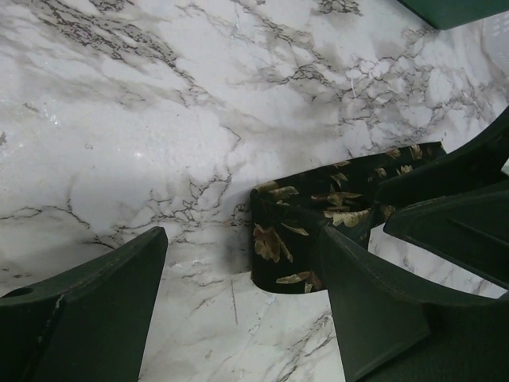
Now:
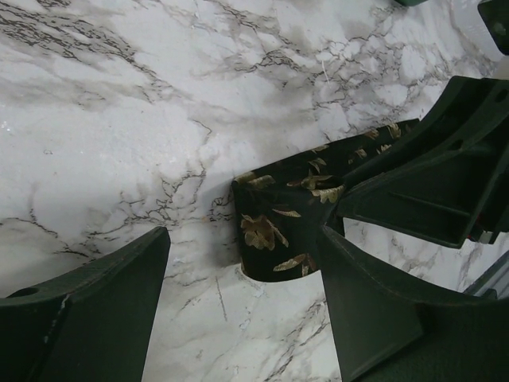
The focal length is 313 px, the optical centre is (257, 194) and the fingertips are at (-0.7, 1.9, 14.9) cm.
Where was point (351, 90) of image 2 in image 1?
[376, 108]
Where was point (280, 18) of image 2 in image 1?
[315, 34]
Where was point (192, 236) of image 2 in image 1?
[212, 239]
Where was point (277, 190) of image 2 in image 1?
[292, 204]
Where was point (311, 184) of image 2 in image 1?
[338, 200]
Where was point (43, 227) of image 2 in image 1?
[77, 217]
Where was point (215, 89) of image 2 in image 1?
[248, 98]
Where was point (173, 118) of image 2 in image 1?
[206, 124]
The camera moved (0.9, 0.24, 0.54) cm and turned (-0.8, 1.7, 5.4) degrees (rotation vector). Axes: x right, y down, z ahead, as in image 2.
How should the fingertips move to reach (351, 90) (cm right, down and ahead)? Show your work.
In image 1: (376, 108)
Lens distortion: small
With the camera's turn undone = (376, 108) rotated by (0.8, -1.7, -5.4) degrees = (357, 94)
Disparity in x = 357 - 351 = 6 px, too small to triangulate
Estimated depth ≈ 30.9 cm
Right of the camera ≈ 9.4 cm
Down from the camera ≈ -10.4 cm
From the fingertips = (right, down, depth) - fingertips = (9.4, -10.4, 30.9) - (-0.7, 1.9, 14.9) = (10.1, -12.3, 16.0) cm
Between the fingers? no
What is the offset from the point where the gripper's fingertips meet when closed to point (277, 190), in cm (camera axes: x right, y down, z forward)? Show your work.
In image 1: (292, 204)
Lens distortion: small
With the camera's turn undone = (292, 204) rotated by (0.8, -1.7, -5.4) degrees = (283, 197)
Disparity in y = 197 - 190 = 7 px, too small to triangulate
Estimated depth ≈ 18.3 cm
Right of the camera = (x - centre x) · depth / focal length = (277 - 257) · 18.3 / 313 = 1.2 cm
Down from the camera = (y - centre y) · depth / focal length = (190 - 194) · 18.3 / 313 = -0.2 cm
From the fingertips = (right, down, depth) - fingertips = (1.2, -0.2, 18.3) - (-0.7, 1.9, 14.9) = (1.9, -2.1, 3.4) cm
Between the fingers? no
